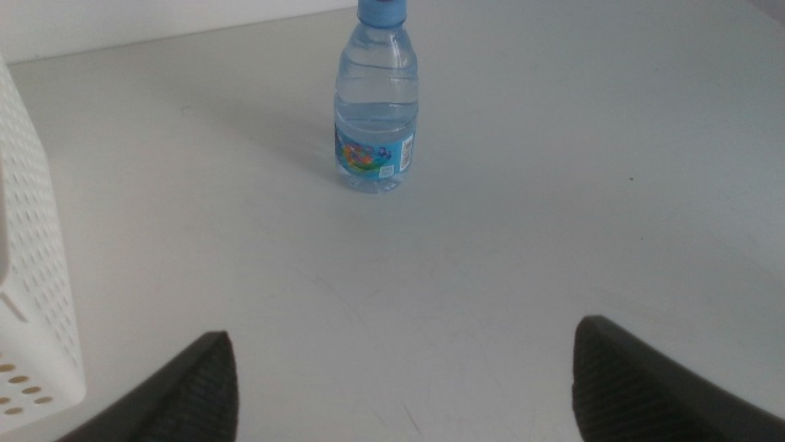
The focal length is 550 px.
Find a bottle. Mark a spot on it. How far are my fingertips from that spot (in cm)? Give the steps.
Where the fingertips would meet: at (416, 356), depth ≈ 11.9 cm
Bottle: at (377, 122), depth ≈ 41.1 cm
Forward = object depth - fingertip depth = 41.1 - 11.9 = 29.2 cm
Right of the fingertips ≈ -2.0 cm
Down from the fingertips ≈ -10.4 cm
Straight-line distance = sqrt(forward^2 + right^2 + down^2) = sqrt(29.2^2 + (-2.0)^2 + (-10.4)^2) = 31.1 cm
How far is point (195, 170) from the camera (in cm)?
48.2
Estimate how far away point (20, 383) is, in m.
0.311
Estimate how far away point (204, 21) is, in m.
0.603
